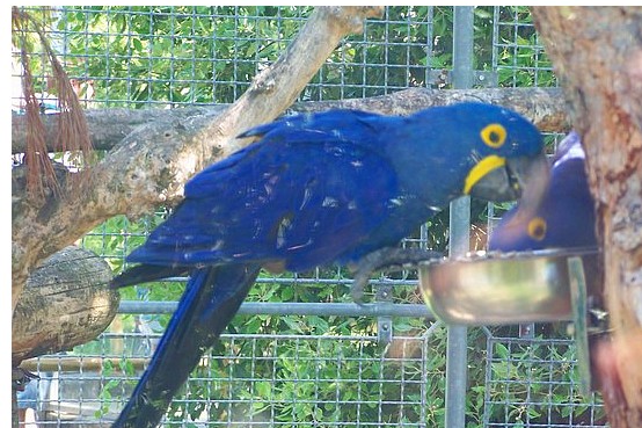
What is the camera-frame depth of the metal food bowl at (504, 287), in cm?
226.9
